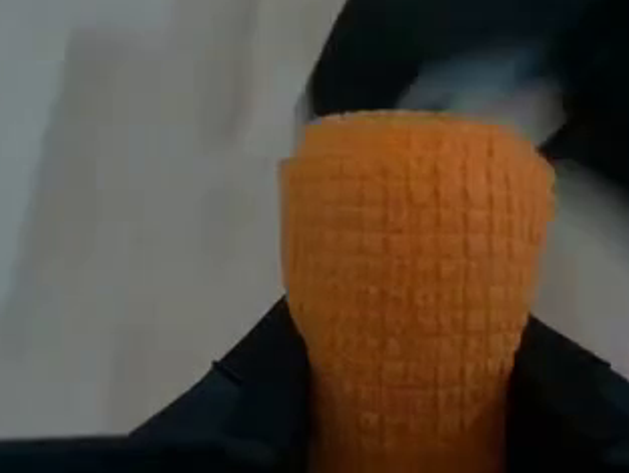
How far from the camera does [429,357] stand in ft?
0.254

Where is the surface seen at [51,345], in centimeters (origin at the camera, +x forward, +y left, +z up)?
(24.9, 9.9, -4.0)

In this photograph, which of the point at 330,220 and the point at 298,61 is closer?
the point at 330,220

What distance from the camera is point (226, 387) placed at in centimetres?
7.1

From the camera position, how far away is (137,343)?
25.3cm

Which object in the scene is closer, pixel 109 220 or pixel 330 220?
pixel 330 220

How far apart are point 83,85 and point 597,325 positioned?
246 millimetres

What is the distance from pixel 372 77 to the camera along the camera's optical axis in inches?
4.77

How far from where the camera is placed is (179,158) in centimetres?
28.0

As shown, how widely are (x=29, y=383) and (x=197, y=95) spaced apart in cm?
13.7

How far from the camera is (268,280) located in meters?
0.267

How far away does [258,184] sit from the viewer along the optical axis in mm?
280

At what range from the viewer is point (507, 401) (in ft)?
0.259

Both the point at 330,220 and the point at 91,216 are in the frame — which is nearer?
the point at 330,220

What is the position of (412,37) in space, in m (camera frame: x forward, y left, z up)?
(0.106, -0.016, 0.033)

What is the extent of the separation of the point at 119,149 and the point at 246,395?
0.229m

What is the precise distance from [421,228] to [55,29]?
10.63 inches
